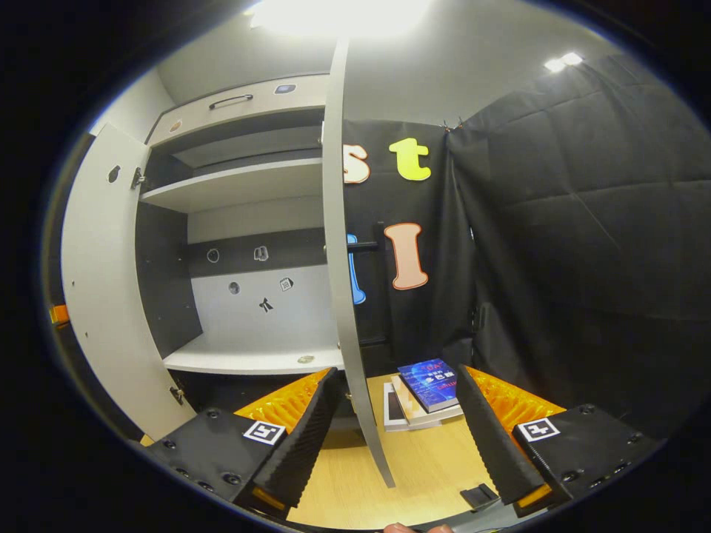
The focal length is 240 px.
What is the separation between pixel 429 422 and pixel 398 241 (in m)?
0.78

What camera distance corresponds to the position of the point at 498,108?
1.996 feet

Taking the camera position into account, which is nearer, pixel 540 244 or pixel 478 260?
pixel 540 244

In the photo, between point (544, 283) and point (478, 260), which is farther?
point (478, 260)

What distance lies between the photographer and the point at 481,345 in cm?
91.1

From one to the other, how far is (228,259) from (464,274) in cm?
91.9

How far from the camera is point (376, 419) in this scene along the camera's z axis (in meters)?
0.62

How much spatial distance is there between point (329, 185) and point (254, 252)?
51.5 cm

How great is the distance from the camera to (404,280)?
981 mm

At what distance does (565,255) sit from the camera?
48.7cm

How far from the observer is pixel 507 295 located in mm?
776

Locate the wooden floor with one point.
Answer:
(425,466)

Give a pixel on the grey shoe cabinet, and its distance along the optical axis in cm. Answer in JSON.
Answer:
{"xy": [247, 185], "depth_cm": 42.1}

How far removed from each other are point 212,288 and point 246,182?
1.228 feet

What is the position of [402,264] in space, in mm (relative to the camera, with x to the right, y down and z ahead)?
(196, -9, 978)

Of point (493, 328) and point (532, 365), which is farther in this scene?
point (493, 328)

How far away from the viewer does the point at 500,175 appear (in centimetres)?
70.5

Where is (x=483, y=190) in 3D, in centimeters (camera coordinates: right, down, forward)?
(50.6, -35.8, 81.5)

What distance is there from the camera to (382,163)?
96.5 centimetres
